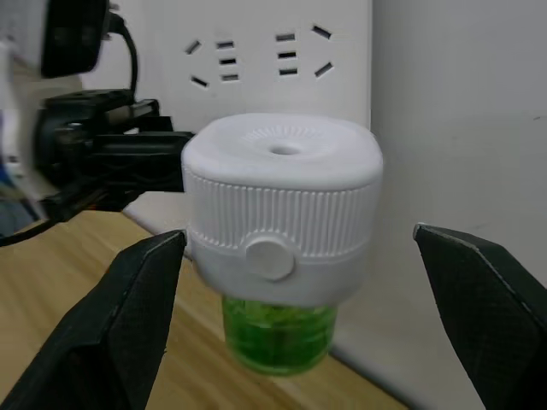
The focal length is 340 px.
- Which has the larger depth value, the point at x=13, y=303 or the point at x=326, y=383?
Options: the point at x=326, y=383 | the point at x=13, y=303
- the point at x=13, y=303
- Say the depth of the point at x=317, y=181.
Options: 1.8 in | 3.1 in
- 3.1 in
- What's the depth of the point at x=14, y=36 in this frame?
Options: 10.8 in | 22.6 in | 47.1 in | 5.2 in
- 5.2 in
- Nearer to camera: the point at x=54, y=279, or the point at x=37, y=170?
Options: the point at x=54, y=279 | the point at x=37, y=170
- the point at x=37, y=170
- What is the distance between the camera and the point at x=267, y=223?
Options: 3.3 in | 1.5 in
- 3.3 in
